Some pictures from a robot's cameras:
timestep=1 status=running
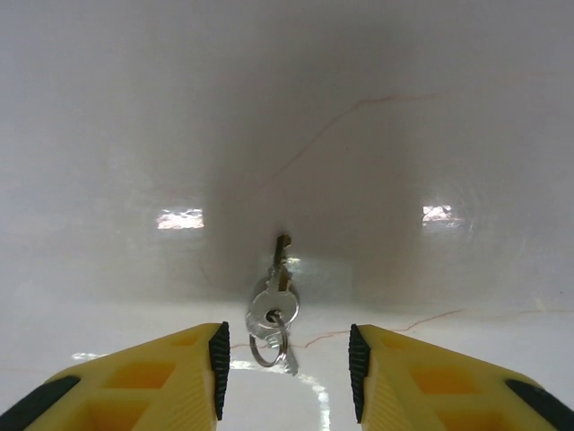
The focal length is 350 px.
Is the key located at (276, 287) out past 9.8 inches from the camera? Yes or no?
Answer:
No.
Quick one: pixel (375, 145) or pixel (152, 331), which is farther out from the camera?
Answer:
Pixel (152, 331).
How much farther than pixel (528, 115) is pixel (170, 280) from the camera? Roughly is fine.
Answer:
Approximately 1 inch.
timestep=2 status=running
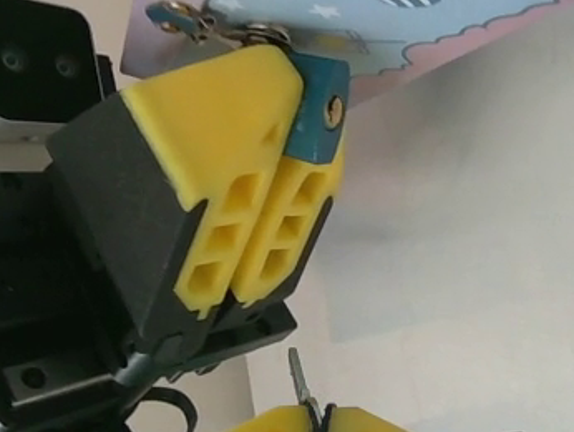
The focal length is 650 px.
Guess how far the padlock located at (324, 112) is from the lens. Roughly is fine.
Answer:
Approximately 6 inches.
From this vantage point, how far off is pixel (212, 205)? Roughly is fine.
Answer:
Approximately 6 inches.
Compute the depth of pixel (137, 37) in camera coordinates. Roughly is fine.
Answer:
Approximately 7 inches.
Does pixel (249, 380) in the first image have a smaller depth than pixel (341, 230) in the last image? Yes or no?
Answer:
Yes.
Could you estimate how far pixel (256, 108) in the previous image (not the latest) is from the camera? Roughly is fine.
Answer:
Approximately 3 inches.
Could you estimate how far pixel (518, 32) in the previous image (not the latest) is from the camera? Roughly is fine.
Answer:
Approximately 3 inches.
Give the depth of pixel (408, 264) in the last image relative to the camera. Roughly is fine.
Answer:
Approximately 12 inches.
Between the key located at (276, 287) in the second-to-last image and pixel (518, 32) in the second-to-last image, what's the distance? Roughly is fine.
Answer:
Approximately 3 inches.
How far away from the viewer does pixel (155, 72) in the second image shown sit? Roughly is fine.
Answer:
Approximately 8 inches.
